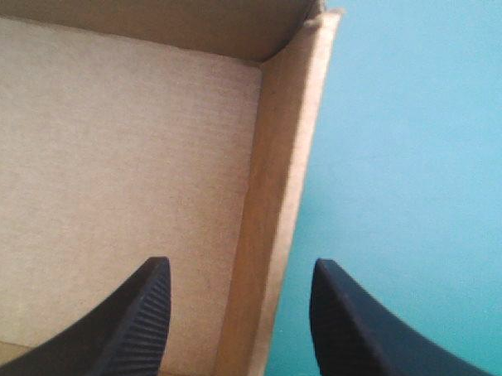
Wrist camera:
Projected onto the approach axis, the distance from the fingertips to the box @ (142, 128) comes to 6.3 centimeters.
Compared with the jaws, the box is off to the left.
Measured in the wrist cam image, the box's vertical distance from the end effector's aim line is 3.3 centimeters up.
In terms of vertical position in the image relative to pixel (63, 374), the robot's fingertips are further up.
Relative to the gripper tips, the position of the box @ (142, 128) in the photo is higher.
